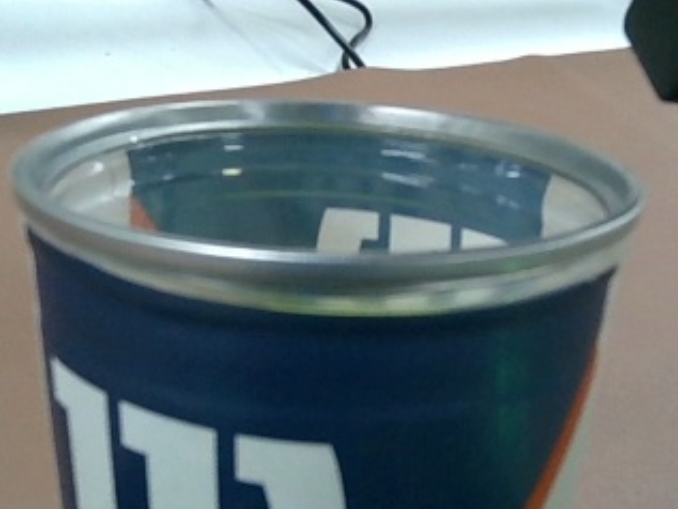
upright cylindrical can position in the image	(317, 458)
depth to pixel (640, 311)	17.7 inches
measured depth of pixel (212, 356)	3.1 inches
